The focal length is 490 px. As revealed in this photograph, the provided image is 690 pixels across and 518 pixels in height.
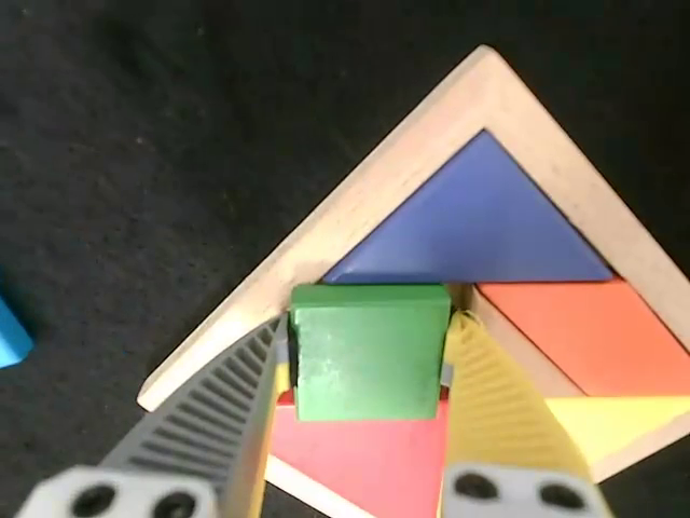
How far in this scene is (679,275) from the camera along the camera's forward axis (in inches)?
4.36

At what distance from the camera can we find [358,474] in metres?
0.144

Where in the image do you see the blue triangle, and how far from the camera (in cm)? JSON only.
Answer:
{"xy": [475, 227], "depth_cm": 10.5}

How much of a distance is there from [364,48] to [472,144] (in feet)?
0.091

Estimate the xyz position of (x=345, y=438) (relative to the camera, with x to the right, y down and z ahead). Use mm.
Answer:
(3, 52, 137)

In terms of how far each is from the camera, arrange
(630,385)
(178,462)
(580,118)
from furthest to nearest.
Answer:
1. (630,385)
2. (580,118)
3. (178,462)

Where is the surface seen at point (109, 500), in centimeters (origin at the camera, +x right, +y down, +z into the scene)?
(-3.2, 3.6, 7.1)

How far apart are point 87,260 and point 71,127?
0.105 feet

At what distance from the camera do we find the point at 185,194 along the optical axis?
10.9 cm

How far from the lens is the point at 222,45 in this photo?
0.094 m

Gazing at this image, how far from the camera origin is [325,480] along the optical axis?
0.145 meters

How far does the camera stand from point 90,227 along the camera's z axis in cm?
11.3

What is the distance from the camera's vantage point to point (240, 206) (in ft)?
0.363

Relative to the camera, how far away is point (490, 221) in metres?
0.105

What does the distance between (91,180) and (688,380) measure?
0.154 metres

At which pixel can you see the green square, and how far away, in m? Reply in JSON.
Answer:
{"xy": [371, 362], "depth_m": 0.113}

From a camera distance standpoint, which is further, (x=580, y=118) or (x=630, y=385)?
(x=630, y=385)

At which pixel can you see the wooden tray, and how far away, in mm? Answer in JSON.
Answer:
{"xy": [356, 207], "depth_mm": 104}
